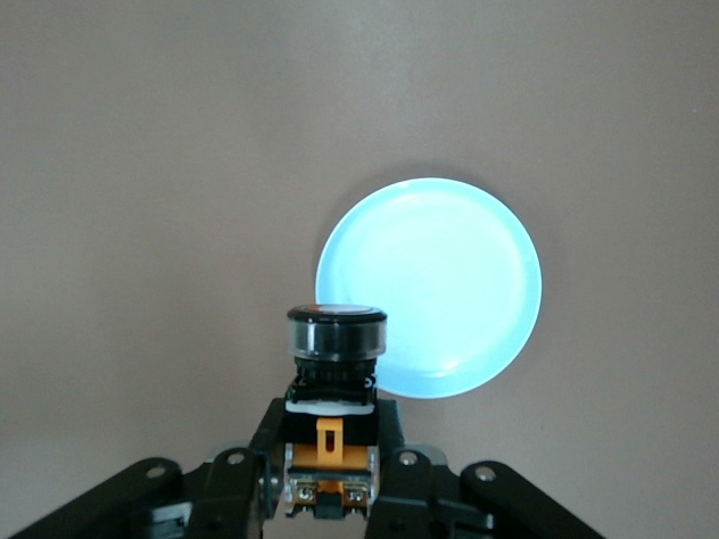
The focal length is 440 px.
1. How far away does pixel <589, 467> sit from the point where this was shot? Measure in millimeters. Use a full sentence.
Pixel <589, 467> sits 407 mm from the camera.
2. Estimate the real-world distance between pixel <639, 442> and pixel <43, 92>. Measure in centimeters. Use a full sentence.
The straight-line distance between pixel <639, 442> and pixel <43, 92> is 61.0 cm.
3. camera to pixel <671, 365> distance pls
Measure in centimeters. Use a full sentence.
From the lens, pixel <671, 365> is about 38.8 cm away.
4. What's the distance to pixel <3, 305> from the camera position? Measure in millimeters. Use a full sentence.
From the viewpoint of this photo, pixel <3, 305> is 402 mm away.
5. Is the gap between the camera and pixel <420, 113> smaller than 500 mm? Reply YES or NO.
YES.
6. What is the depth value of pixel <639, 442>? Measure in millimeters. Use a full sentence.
The estimated depth of pixel <639, 442> from the camera is 401 mm.
